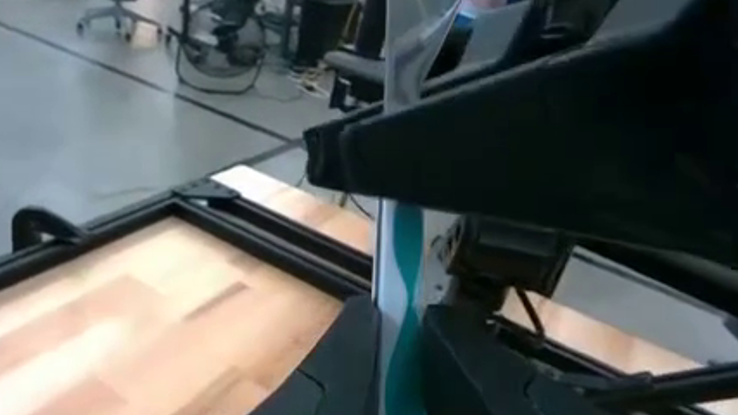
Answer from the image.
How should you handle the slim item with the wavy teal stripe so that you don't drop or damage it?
Keep a steady, gentle grip on it and move it slowly so it doesn't slip or bend.
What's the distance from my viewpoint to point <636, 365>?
0.583 metres
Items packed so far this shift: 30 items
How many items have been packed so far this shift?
30 items have been packed so far this shift.
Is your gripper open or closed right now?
It is closed on a slim item with a teal stripe.
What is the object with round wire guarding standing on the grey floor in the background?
A floor fan
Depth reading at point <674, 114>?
0.102 metres
